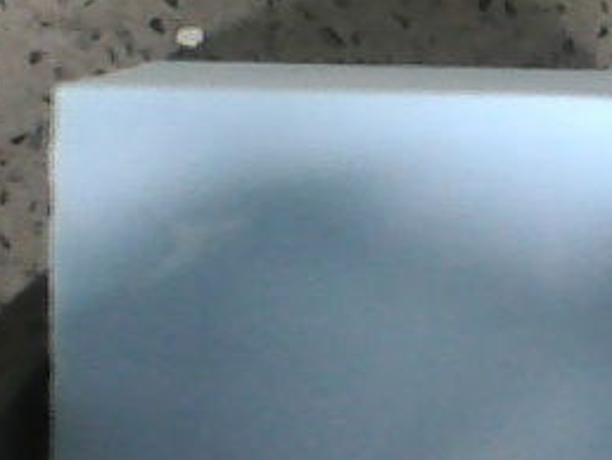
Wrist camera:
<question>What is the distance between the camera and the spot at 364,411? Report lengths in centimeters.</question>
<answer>9.8cm</answer>
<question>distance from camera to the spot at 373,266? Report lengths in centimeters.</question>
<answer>9.7cm</answer>
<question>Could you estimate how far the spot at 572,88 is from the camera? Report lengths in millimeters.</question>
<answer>107mm</answer>
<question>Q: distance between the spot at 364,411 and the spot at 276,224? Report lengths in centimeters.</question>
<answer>1.7cm</answer>
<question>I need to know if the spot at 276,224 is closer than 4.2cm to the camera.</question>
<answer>no</answer>
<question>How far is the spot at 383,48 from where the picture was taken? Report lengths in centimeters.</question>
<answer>15.4cm</answer>
